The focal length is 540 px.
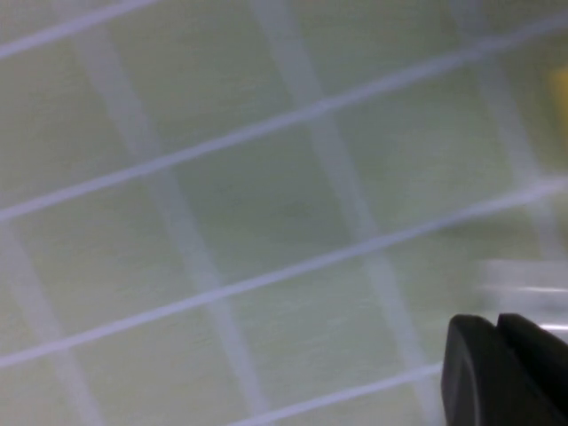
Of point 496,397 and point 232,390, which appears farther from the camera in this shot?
point 232,390

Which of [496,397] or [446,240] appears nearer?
[496,397]

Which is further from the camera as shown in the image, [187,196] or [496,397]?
[187,196]

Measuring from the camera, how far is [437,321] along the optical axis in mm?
167

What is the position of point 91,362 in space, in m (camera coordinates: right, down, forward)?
(-0.060, 0.045, 0.169)

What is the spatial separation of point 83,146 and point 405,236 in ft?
0.325

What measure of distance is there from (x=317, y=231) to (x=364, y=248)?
15mm

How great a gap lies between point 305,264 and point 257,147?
38 mm

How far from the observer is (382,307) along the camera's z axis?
0.166 meters

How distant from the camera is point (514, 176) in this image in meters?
0.161

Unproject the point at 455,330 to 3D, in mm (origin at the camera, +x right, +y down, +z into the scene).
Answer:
(35, 23, 112)

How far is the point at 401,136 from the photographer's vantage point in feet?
0.523

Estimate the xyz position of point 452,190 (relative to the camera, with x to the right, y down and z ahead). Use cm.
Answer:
(5.0, -0.8, 16.1)

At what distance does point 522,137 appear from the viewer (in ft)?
0.523

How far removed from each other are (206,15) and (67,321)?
101 mm

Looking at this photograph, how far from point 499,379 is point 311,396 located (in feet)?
0.304

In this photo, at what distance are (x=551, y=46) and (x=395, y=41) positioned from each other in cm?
4.5

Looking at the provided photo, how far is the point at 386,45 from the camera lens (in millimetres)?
156

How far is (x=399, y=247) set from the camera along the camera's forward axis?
16.4 centimetres

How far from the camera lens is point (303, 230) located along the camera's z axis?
163 millimetres

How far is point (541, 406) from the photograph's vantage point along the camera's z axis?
78 millimetres
